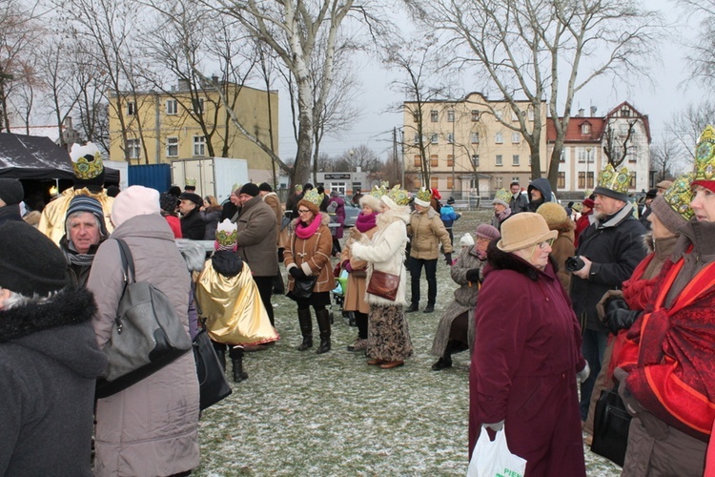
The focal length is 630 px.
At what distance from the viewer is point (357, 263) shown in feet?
23.3

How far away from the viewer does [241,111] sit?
46844mm

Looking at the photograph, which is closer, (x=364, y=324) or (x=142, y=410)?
(x=142, y=410)

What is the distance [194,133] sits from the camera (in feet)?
163

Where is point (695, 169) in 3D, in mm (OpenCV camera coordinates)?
(1435, -293, 2674)

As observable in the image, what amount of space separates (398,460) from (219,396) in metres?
1.51

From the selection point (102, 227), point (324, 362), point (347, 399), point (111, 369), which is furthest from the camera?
point (324, 362)

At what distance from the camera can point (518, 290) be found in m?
3.08

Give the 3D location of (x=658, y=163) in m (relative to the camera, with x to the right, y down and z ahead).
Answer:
(28.60, -7.12, 59.88)

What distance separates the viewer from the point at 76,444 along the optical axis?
2.10 m

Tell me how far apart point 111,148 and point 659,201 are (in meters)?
51.5

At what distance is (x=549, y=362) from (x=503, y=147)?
77.2 m

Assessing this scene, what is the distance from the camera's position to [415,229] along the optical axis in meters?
9.80

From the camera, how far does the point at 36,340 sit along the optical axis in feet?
6.31

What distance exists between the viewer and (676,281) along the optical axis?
245 centimetres

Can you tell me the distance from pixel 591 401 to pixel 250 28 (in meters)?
14.8

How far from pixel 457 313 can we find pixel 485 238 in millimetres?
810

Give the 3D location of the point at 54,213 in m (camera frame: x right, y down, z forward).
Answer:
(-2.38, -0.20, 4.95)

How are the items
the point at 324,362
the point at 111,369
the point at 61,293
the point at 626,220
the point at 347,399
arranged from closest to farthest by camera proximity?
the point at 61,293 < the point at 111,369 < the point at 626,220 < the point at 347,399 < the point at 324,362

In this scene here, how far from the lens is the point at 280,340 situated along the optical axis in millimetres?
8133

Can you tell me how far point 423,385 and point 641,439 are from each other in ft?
12.3

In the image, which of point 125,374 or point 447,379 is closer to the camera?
point 125,374

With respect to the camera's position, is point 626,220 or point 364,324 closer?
point 626,220
